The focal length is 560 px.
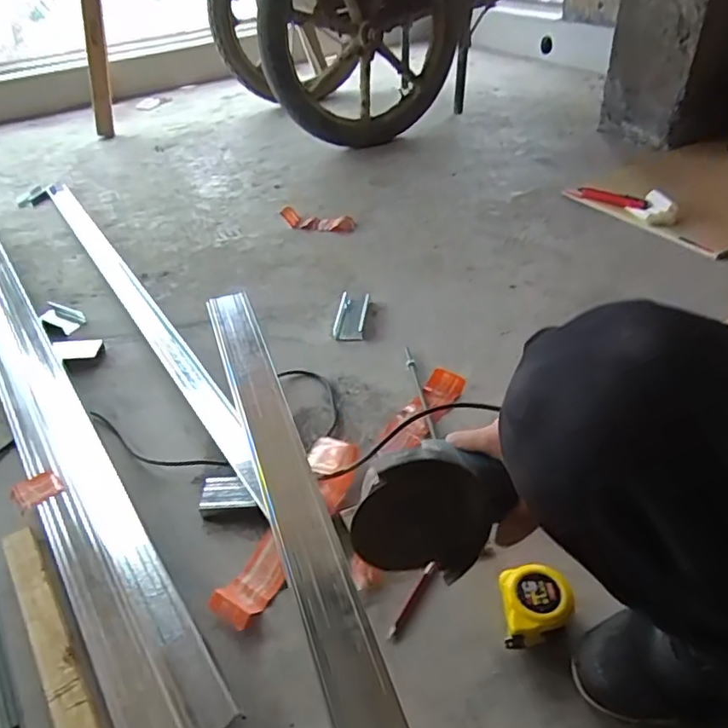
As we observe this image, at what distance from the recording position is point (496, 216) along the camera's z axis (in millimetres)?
1249

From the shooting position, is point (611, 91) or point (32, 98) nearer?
point (611, 91)

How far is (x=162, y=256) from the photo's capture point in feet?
3.934

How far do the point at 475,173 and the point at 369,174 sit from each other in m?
0.268

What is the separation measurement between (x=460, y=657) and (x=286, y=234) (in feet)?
3.081

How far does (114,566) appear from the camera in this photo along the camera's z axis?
0.609m

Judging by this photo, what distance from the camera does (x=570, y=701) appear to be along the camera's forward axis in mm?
500

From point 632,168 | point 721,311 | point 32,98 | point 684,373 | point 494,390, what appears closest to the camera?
point 684,373

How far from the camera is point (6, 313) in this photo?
1031mm

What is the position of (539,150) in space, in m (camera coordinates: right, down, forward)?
(0.470, -0.574, 1.518)

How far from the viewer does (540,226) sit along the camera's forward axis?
1186 millimetres

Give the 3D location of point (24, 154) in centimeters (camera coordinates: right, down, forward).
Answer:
(-104.4, -64.4, 170.4)

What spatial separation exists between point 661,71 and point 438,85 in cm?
58.4

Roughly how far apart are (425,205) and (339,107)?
98.2 cm

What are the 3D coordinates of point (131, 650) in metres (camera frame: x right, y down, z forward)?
(-0.227, 0.279, 0.541)

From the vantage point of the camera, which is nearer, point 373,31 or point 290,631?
point 290,631

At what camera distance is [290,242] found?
120.5 cm

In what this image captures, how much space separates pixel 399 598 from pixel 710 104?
1355mm

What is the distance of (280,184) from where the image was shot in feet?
4.779

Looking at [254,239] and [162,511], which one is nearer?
[162,511]

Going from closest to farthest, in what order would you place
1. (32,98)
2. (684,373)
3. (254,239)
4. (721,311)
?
(684,373)
(721,311)
(254,239)
(32,98)

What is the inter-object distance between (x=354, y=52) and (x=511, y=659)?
152.8 centimetres

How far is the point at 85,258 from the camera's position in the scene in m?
1.248
